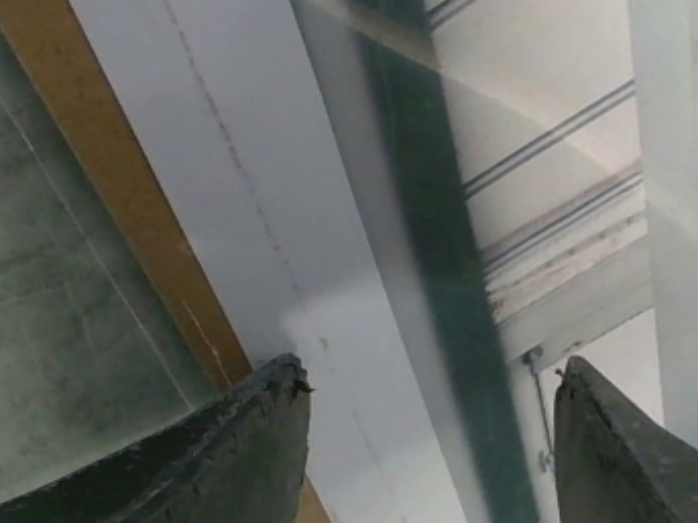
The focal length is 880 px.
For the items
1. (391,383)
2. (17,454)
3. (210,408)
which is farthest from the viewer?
(391,383)

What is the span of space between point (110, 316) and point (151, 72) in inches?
1.51

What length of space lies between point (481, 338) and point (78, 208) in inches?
3.11

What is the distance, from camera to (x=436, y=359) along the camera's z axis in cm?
16.5

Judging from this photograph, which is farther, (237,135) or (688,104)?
(688,104)

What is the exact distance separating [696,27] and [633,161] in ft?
0.09

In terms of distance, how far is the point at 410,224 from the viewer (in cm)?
14.8

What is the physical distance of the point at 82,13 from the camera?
4.38 inches

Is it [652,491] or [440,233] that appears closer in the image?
[652,491]

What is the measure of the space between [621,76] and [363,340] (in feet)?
0.22

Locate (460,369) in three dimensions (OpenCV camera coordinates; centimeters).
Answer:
(2.2, 2.1, 17.0)

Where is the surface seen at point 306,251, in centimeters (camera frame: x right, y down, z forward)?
(-0.6, -0.2, 14.1)

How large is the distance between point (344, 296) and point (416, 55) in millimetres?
41

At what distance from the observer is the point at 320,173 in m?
0.14

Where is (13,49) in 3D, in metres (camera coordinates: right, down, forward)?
(-0.040, -0.026, 0.111)

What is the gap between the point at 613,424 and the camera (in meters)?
0.10

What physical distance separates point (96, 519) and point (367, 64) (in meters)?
0.08

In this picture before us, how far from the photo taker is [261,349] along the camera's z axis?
147 mm

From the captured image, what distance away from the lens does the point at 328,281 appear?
0.15 meters

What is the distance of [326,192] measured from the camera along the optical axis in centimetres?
13.8

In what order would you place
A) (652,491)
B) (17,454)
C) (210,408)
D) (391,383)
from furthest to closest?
(391,383), (17,454), (210,408), (652,491)

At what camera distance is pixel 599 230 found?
0.556 feet
